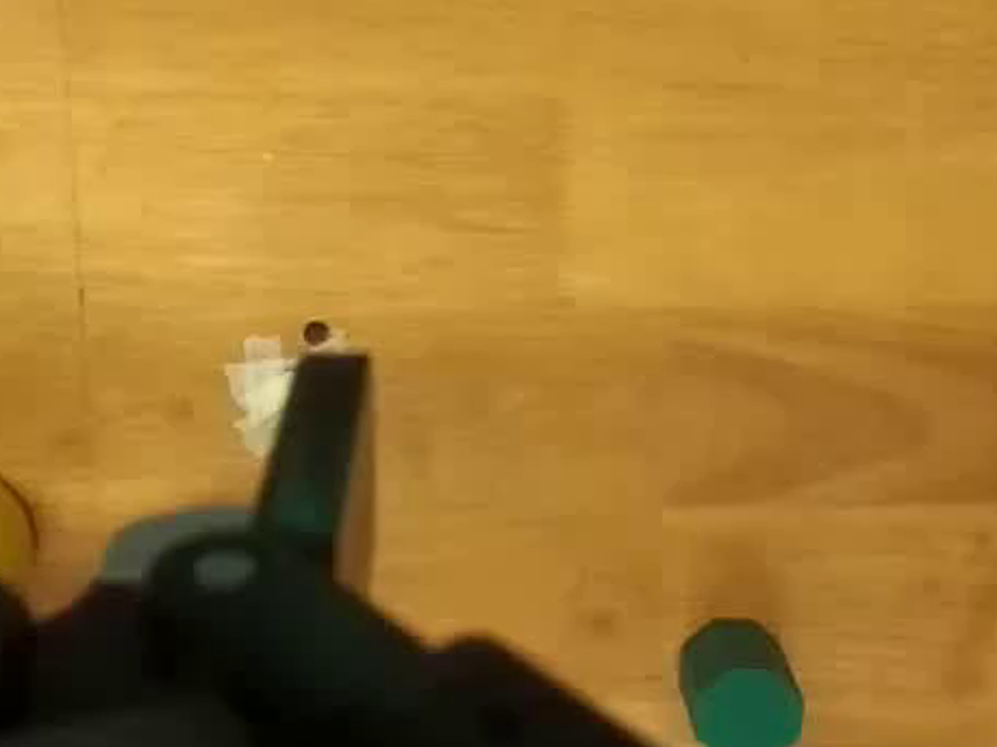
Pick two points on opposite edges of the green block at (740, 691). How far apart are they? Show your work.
True span ≈ 3.8 cm
Opposite edges: (686, 709), (792, 674)
Span in the image = √((792 − 686)² + (709 − 674)²) = 112 px
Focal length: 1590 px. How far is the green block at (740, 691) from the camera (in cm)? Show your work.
Depth = focal length × true span / span in the image = 1590 × 3.8 / 112 = 53.9 cm
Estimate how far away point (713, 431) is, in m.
0.56
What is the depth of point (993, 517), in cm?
57.7
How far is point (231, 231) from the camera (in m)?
0.54
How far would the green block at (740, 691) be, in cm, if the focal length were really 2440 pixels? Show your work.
Depth = focal length × true span / span in the image = 2440 × 3.8 / 112 = 82.8 cm
